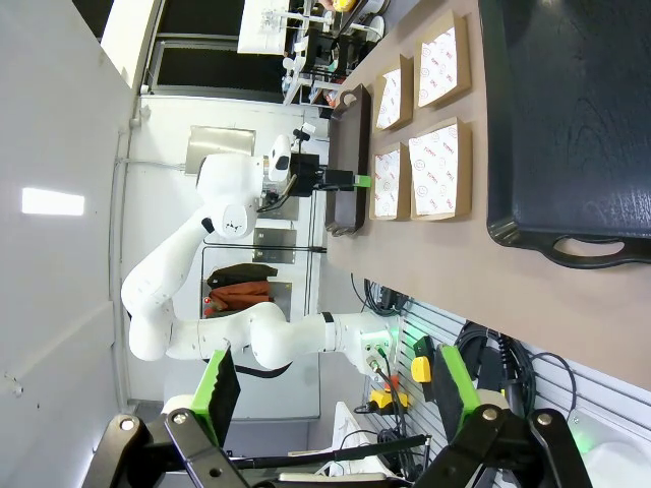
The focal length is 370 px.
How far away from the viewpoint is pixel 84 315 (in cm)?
279.0

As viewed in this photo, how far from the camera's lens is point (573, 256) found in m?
0.284

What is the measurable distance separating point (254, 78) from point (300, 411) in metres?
4.273

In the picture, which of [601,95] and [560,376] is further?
[560,376]

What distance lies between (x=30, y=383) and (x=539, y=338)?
2.649 metres

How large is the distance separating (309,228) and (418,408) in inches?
144.02

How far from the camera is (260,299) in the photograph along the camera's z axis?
158.61 inches

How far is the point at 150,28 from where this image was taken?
3516mm

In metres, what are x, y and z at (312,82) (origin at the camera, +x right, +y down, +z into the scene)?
(-0.120, -1.479, 2.987)

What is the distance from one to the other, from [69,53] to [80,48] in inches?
7.97

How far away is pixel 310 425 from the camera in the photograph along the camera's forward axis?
4.638 meters

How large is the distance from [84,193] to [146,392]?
2465mm

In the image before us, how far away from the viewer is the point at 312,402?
4.511 m

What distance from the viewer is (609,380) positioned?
359 millimetres

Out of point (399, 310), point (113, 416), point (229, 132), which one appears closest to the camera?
point (399, 310)

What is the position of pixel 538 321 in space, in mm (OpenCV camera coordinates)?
(238, 77, 363)

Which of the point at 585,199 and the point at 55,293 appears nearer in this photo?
the point at 585,199

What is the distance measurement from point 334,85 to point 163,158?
221.7 cm

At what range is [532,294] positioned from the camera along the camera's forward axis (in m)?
0.374

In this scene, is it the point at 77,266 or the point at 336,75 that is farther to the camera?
the point at 336,75

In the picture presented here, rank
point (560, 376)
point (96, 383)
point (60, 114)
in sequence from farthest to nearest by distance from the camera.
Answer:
1. point (96, 383)
2. point (60, 114)
3. point (560, 376)

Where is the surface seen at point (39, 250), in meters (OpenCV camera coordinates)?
(-1.971, -0.015, 1.992)

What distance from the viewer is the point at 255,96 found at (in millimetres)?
4231
